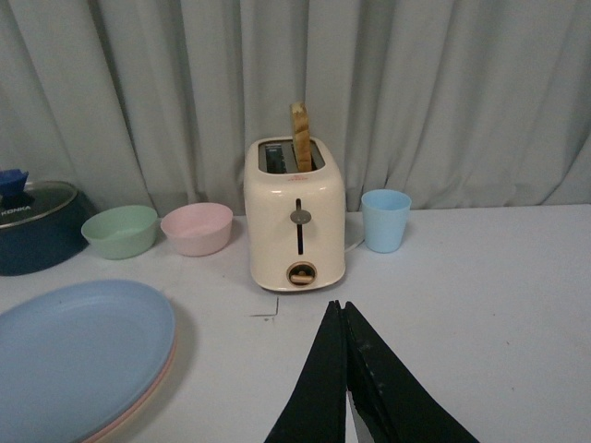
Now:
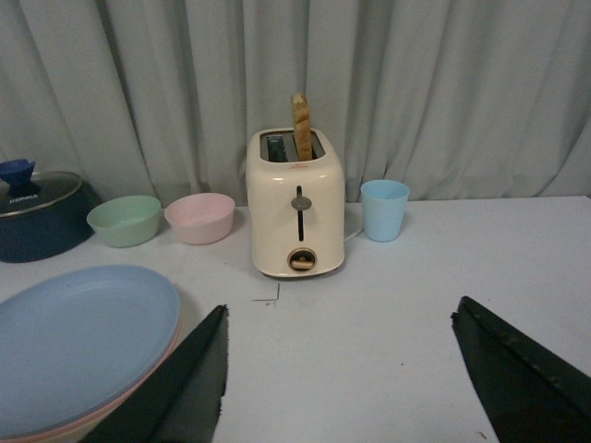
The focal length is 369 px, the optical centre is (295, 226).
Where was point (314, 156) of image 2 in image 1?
[314, 167]
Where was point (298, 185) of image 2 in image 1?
[297, 198]
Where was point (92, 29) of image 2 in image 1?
[86, 37]
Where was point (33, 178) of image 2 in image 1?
[26, 188]
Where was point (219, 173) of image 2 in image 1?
[216, 182]
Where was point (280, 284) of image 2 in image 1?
[279, 298]
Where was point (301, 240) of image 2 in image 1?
[300, 254]
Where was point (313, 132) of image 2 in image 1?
[313, 141]
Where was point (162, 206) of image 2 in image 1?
[159, 216]
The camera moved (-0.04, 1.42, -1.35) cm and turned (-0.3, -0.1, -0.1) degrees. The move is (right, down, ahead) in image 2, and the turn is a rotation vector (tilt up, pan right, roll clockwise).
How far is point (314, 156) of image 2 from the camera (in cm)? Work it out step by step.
In image 1: (314, 167)
Lens distortion: small
With the camera's turn undone = (314, 167) rotated by (0.3, 0.1, 0.1) degrees = (315, 165)
Shift in y = 165 - 156 = 9 px, too small to triangulate
Depth by eye ≈ 52.3 cm
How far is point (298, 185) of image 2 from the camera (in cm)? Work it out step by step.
In image 1: (297, 198)
Lens distortion: small
With the camera's turn undone = (297, 198) rotated by (0.3, 0.1, 0.1) degrees = (298, 196)
Shift in y = 196 - 185 = 11 px
Pixels from centre = 196 - 226 = -30 px
Depth = (focal length × move down - pixels from centre × move ahead) / shift = (369 × 1.42 - (-30) × (-1.35)) / 11 = (523.98 - 40.5) / 11 = 483.48 / 11 = 44.0 cm
